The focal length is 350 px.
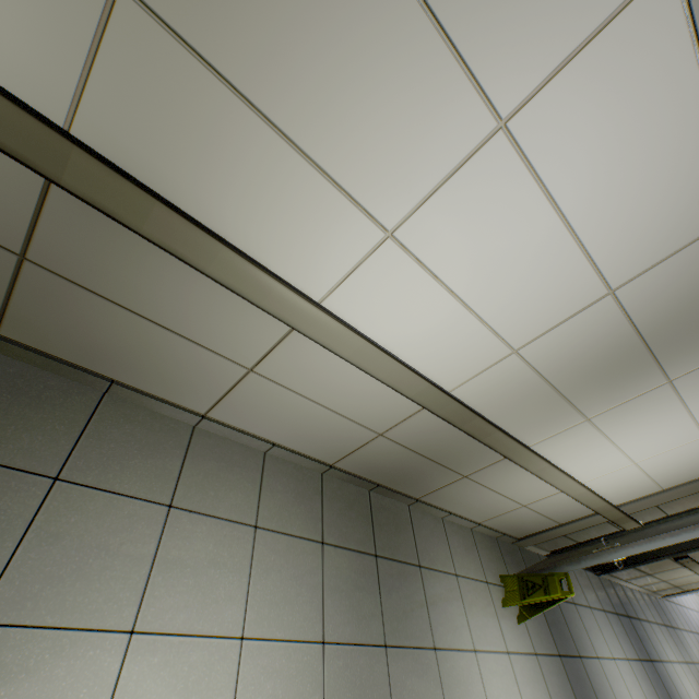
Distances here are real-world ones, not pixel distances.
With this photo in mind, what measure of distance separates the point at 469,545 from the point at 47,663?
3235 mm

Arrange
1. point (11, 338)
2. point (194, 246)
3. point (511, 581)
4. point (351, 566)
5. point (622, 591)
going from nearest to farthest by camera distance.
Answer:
point (194, 246)
point (11, 338)
point (351, 566)
point (511, 581)
point (622, 591)

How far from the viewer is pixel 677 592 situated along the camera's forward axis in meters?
6.84

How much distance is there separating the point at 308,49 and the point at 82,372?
1736 mm

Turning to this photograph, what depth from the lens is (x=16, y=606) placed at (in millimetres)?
1237

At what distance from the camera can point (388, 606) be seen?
7.68ft

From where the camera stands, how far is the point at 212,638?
1.58 meters

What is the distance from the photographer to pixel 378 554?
8.35 ft

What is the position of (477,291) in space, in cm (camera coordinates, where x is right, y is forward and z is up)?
(58, 159, 27)

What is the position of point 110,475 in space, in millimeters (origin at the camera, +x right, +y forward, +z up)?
(-1136, 1664, -601)

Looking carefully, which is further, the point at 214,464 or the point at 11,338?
the point at 214,464

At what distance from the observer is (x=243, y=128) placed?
3.60 feet

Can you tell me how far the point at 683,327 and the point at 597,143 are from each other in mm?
1244

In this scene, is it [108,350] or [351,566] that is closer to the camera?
[108,350]

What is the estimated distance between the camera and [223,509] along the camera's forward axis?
194 centimetres

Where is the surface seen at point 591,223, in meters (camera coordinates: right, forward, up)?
(0.97, 1.39, 0.50)

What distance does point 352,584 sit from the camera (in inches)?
88.3

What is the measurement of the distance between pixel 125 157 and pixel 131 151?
0.03 metres

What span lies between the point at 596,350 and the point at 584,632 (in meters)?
4.13

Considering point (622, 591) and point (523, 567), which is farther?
point (622, 591)

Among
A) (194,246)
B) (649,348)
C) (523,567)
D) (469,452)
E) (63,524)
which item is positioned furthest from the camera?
(523,567)

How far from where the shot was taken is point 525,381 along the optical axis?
206 centimetres

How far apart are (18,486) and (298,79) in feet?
6.05
